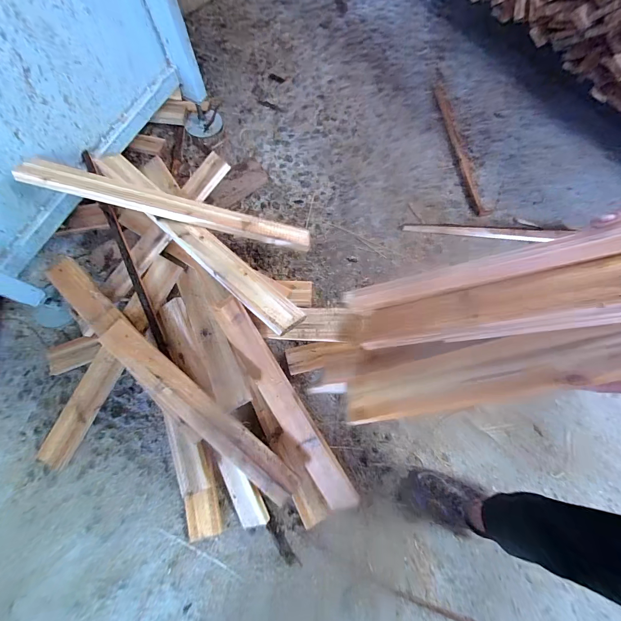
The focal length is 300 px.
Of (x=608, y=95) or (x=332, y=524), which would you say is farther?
(x=608, y=95)

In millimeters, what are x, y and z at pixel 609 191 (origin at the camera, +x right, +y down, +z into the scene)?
(864, -342, 868)

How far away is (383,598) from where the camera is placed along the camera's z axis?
1.980ft

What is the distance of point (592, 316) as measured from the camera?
265mm

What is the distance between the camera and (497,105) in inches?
38.42

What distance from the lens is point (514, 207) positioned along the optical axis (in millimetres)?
877

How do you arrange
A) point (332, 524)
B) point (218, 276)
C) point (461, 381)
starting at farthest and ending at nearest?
point (332, 524) > point (218, 276) > point (461, 381)

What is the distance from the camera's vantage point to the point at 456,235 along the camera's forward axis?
83.8 centimetres

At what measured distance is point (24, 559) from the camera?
0.577 metres

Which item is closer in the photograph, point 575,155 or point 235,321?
point 235,321

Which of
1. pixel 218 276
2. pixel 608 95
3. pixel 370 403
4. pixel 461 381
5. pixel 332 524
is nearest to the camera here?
pixel 461 381

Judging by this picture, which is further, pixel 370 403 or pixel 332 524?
pixel 332 524

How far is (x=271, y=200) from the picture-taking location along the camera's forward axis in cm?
85.2

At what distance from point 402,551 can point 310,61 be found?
1416mm

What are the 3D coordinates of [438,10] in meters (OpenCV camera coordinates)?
(0.450, -1.055, 1.057)

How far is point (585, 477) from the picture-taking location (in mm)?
674

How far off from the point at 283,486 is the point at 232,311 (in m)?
0.351

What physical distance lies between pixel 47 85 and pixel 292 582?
1.038 meters

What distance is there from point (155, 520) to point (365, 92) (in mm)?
1315

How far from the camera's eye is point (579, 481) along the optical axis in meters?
0.671

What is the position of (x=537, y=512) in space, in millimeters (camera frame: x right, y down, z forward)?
(338, 302, 449)

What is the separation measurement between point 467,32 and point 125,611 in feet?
5.929

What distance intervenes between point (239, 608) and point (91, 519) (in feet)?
1.126
